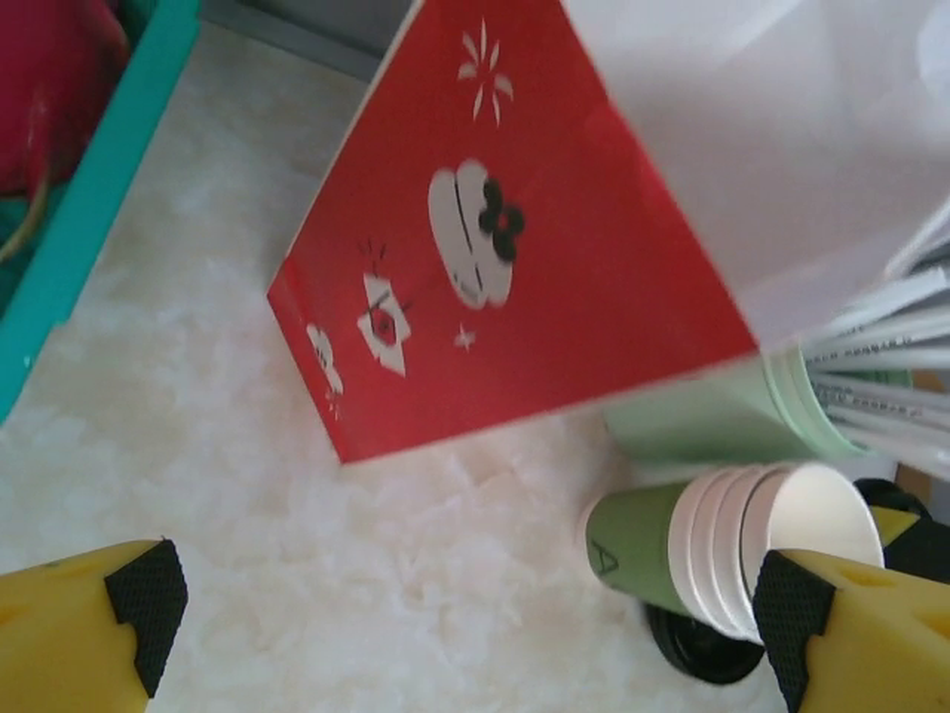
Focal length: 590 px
Is the black lid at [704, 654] neither right of the centre nor in the exact middle of the photo?
No
When the gripper slides sideways to push the black lid, which side of the gripper leads, right or left, from the camera's view?
Right
